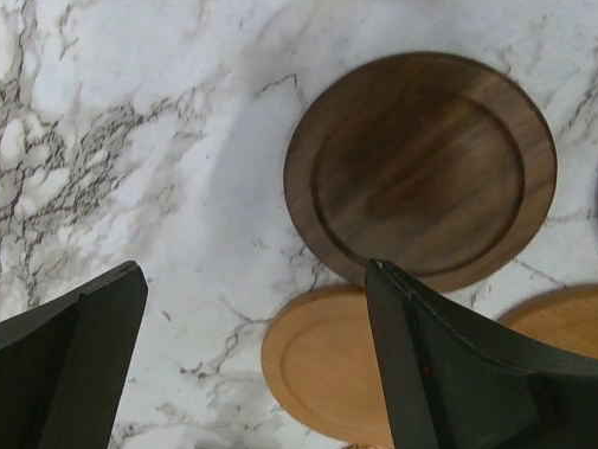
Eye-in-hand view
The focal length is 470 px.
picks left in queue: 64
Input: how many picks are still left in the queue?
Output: There are 64 picks left in the queue.
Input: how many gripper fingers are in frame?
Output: There are two gripper fingers in frame.
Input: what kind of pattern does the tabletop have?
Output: White marble with grey veins
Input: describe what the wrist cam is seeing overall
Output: The camera looks down at a marbled surface with round wooden pieces that look like coasters or small plates. A dark brown one sits toward the upper right, with lighter tan ones below it, partly hidden or cut off by the frame. Two dark gripper fingers come in from the bottom corners.
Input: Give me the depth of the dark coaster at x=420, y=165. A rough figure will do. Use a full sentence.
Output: The distance from the camera to the dark coaster at x=420, y=165 is 156mm.
